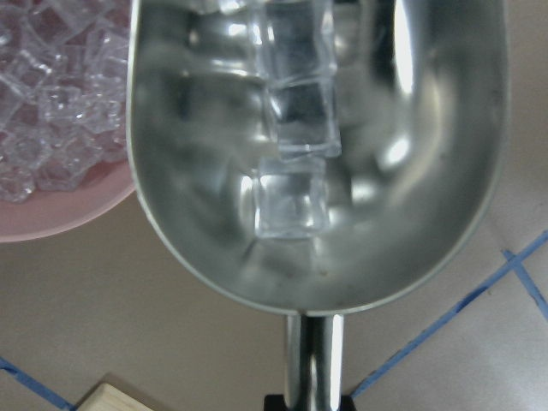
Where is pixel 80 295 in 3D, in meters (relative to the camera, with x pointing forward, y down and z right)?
(0.324, 0.075, -0.159)

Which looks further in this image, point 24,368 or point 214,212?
point 24,368

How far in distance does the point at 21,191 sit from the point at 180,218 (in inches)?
6.62

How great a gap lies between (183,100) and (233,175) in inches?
1.11

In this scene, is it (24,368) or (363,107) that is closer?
(363,107)

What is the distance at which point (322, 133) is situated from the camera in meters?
0.123

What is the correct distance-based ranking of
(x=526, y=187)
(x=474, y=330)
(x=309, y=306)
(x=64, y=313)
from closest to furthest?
(x=309, y=306) → (x=64, y=313) → (x=526, y=187) → (x=474, y=330)

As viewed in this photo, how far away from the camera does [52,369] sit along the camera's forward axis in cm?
33.8

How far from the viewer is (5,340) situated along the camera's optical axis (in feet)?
1.061

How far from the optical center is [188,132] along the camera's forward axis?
0.415 feet

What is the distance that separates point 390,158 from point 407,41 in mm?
37

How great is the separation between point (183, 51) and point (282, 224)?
6.2cm

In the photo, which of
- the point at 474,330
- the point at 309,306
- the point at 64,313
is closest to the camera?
the point at 309,306

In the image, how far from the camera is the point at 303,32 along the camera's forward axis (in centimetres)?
12.0

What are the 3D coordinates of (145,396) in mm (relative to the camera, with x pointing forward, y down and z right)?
(362, 176, -118)

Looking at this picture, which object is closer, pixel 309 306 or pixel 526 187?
pixel 309 306

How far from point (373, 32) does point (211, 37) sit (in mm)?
51

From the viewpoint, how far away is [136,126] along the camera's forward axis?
12.0 centimetres

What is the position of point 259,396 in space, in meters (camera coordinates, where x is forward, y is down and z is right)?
(0.385, 0.187, -0.016)

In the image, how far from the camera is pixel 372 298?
0.111 metres

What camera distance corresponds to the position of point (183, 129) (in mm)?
126

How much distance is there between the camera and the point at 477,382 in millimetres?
431
